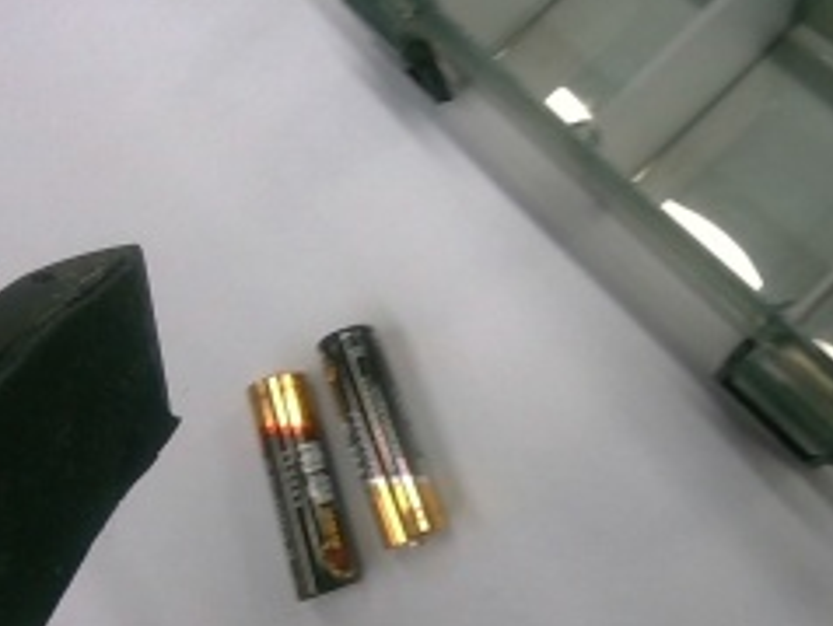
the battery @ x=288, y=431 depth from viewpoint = 17 cm
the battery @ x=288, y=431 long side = 5 cm
